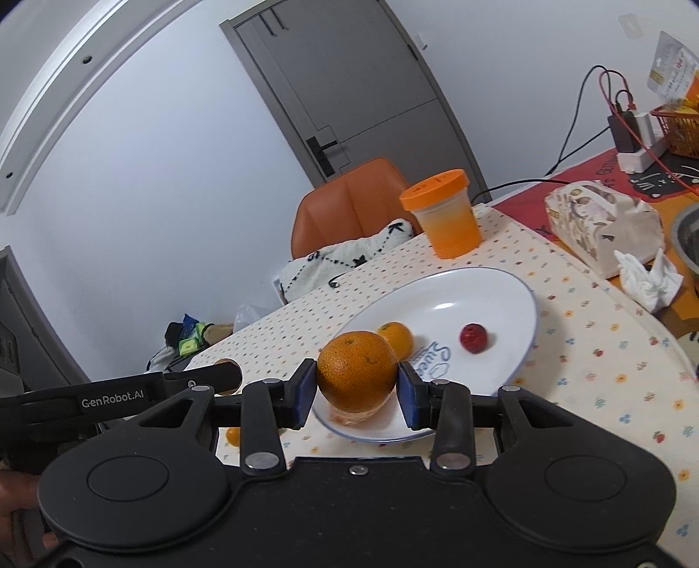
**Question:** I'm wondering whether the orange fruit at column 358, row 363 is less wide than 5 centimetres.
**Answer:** yes

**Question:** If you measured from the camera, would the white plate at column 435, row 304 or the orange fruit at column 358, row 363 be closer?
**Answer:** That's the orange fruit.

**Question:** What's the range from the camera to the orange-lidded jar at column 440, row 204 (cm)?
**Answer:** Looks like 41.5 centimetres.

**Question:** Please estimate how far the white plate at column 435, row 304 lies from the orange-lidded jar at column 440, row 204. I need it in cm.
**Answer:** 15.5 centimetres or so.

